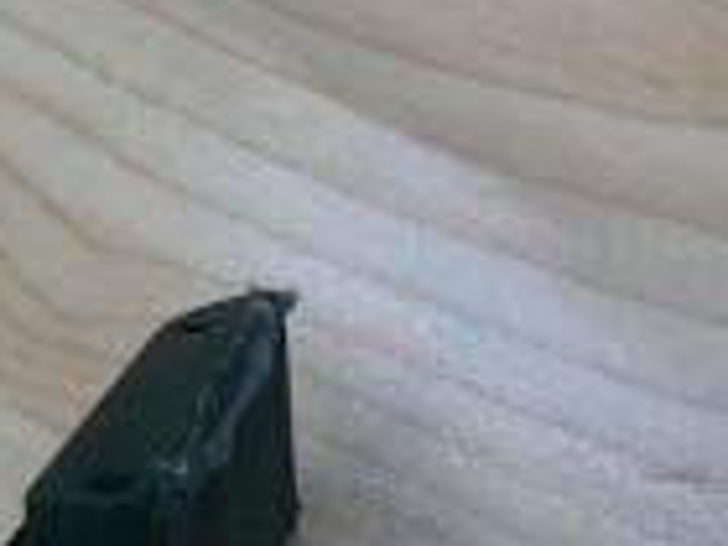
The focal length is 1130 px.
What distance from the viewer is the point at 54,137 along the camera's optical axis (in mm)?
136

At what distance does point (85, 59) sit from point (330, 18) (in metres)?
0.030

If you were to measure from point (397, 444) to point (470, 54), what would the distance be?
5.2cm

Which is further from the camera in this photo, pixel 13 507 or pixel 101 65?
pixel 101 65

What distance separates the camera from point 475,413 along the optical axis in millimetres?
112

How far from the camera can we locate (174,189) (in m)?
0.131

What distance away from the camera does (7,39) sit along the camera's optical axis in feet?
0.479

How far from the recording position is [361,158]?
131 millimetres

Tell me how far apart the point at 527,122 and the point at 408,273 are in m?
0.025

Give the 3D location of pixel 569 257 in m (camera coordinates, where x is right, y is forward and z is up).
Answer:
(0.022, 0.121, 0.002)

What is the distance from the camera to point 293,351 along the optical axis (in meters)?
0.118

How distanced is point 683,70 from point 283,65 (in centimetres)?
4.8

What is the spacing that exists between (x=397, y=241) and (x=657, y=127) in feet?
0.110

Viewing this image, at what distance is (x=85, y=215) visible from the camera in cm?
13.0

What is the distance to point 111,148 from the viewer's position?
13.5cm

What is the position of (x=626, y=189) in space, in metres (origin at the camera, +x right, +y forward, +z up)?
(0.030, 0.125, 0.009)

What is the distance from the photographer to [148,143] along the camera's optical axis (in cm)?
13.5

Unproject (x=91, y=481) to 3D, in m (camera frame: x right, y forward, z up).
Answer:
(-0.016, 0.069, -0.012)

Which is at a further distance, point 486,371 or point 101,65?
point 101,65
